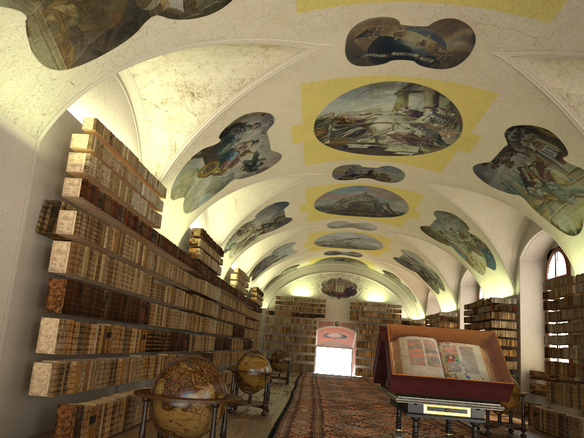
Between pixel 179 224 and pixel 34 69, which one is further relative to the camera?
pixel 179 224

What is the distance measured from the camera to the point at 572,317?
1281cm

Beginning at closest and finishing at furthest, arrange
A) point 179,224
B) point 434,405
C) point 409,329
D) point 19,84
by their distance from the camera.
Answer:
point 434,405 < point 409,329 < point 19,84 < point 179,224

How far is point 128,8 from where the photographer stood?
7458 mm

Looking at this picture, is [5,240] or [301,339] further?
[301,339]

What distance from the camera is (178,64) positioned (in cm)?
1046

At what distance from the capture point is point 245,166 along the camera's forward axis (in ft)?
49.6

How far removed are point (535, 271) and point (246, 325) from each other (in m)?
14.1

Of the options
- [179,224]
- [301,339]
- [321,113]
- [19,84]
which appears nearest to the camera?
[19,84]

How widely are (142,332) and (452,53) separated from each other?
8316mm

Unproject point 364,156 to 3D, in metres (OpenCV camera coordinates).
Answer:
(2.22, -1.92, 16.55)

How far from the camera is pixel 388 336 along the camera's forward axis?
6030 mm

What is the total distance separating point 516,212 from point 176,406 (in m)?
15.2

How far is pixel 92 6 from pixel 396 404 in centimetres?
636

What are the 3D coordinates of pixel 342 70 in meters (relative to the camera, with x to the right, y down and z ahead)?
(1.08, -3.13, 11.42)

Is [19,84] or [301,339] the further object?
[301,339]

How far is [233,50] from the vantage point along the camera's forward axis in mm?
10135

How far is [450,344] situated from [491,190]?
11.1m

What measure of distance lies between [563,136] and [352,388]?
574 inches

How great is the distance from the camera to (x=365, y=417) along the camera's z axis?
43.1 feet

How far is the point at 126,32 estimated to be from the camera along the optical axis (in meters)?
7.83

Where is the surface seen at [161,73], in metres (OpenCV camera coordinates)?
(-2.59, -2.88, 10.66)

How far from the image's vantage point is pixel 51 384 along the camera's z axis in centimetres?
724
